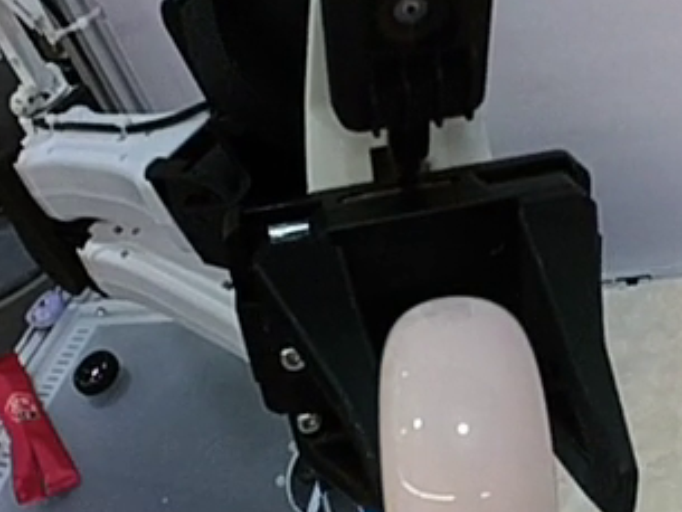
Is point (515,499) nearer the camera than point (200,130), or is it the reverse?
Answer: point (515,499)
Distance from camera: which is greater, point (578,19) or point (540,457)?
Answer: point (578,19)
Estimate the distance from the camera to point (81,72). Answer in m.
Answer: 0.611
What's the depth of point (459,126) in this frame? Answer in m.
Answer: 0.206
What's the range from the camera to point (544,202)? Answer in m.
Answer: 0.184
How far would I have to move to get from point (200,130) to point (515,499) in a straight line? Answer in m.
Answer: 0.303
